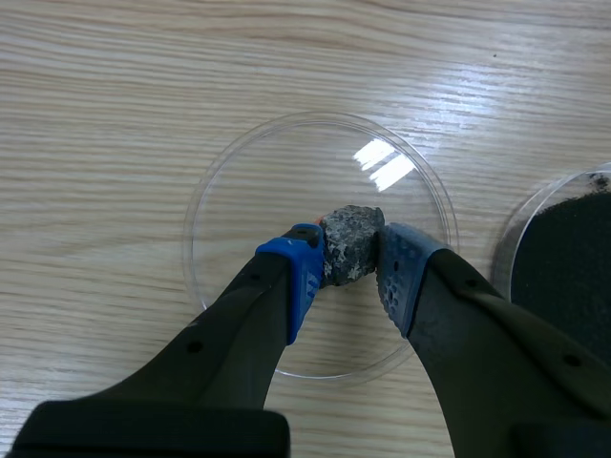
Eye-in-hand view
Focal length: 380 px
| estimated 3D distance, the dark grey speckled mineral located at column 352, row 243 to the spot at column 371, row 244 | 0.008 meters |
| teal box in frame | no |
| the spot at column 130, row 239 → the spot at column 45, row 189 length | 0.035 meters |
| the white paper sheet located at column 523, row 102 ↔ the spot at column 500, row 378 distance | not in this picture |
